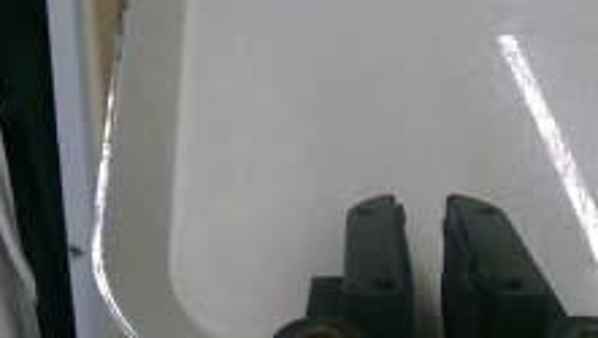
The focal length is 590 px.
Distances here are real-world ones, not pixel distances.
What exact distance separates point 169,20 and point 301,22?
0.036 metres

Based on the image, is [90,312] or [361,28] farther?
[361,28]

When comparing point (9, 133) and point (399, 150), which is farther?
point (9, 133)

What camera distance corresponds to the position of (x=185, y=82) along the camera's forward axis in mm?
163

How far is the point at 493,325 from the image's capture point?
71 mm

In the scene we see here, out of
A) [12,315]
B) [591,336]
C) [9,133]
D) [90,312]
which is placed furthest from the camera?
[9,133]

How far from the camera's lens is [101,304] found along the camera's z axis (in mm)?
128

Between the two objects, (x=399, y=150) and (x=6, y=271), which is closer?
(x=399, y=150)

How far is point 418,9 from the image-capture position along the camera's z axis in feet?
0.529

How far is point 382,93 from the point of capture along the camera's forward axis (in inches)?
6.02

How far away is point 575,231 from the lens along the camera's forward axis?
5.14 inches

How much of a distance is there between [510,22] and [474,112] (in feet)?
0.096

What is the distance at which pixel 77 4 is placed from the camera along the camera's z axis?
167 mm

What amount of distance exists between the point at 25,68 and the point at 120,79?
137 mm

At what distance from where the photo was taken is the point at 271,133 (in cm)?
15.2

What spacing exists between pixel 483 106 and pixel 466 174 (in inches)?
0.77

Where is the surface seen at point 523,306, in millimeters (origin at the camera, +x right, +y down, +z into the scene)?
(28, 17, 70)

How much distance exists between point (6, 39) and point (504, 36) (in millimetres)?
219

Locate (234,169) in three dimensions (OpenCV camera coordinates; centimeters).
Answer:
(-1.6, 0.0, 15.0)

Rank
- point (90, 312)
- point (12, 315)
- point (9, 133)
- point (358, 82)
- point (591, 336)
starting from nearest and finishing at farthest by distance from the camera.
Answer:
point (591, 336) → point (90, 312) → point (358, 82) → point (12, 315) → point (9, 133)

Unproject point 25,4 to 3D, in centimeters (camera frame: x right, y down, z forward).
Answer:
(-12.3, -7.5, 29.0)

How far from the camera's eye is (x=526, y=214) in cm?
13.4

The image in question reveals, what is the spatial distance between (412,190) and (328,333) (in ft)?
0.249
